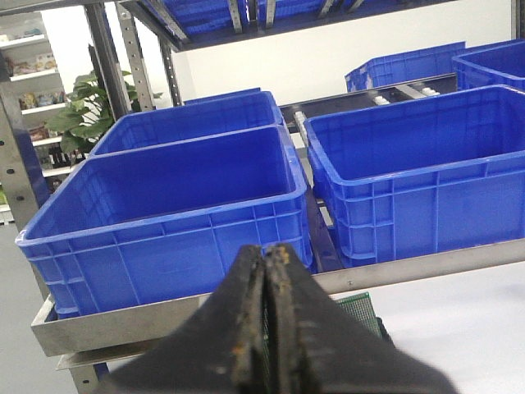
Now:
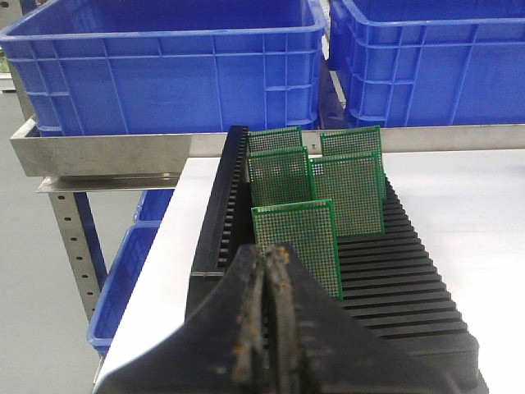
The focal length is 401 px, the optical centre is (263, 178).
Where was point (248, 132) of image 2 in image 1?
hidden
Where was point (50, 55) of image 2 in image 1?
[66, 250]
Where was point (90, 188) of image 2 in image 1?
[108, 357]
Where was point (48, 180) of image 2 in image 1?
[67, 355]
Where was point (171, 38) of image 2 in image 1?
[172, 220]
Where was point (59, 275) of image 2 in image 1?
out of view
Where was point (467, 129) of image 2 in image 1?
[452, 254]
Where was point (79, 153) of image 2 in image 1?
[96, 328]
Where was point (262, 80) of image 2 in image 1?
[257, 240]
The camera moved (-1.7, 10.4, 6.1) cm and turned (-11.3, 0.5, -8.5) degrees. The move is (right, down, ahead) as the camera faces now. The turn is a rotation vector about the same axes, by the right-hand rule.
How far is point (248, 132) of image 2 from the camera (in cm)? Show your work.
In image 1: hidden, so can't triangulate
Depth by eye ≈ 44.7 cm
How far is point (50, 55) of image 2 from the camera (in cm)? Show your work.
In image 1: (66, 250)
Lens distortion: small
With the camera's turn undone = (66, 250) rotated by (11.3, -0.5, 8.5) degrees = (61, 141)
Parallax in y = 141 - 55 = 86 px
Pixels from centre = 141 - 178 = -37 px
Depth = (focal length × move down - pixels from centre × move ahead) / parallax = (401 × 10.4 - (-37) × 6.1) / 86 = (4170.4 - (-225.7)) / 86 = 4396.1 / 86 = 51.1 cm
